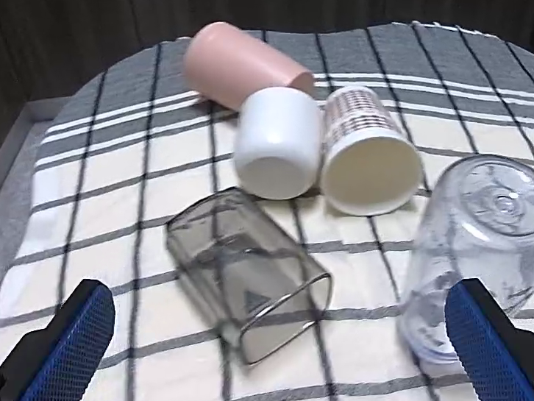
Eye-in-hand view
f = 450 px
- If a tracker's offset is estimated x minus true x (rightward positive), and it put the estimate on the pink cup located at (244,67) when the truth was the cream patterned cup located at (370,158), is the offset positive or negative?
[A] negative
[B] positive
- [A] negative
- One person says the cream patterned cup located at (370,158) is left of the white cup located at (276,144) in the camera view; another says right. Which word did the correct person use: right or left?
[A] left
[B] right
- [B] right
- In a depth map where nearer surfaces are rendered brighter, which of the pink cup located at (244,67) or the smoky grey square cup located at (248,276) would appear brighter?
[A] the pink cup
[B] the smoky grey square cup
- [B] the smoky grey square cup
